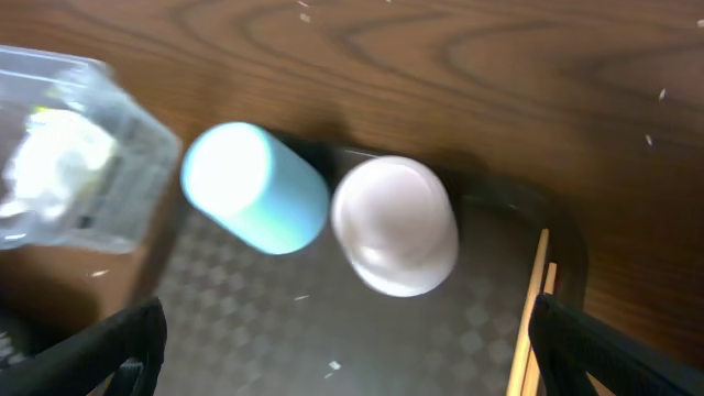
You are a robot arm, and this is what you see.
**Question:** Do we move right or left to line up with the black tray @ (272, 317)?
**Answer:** left

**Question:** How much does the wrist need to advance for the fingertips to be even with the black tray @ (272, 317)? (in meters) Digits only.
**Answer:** 0.122

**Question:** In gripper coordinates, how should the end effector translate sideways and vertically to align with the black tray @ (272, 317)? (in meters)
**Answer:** left by 0.055 and down by 0.111

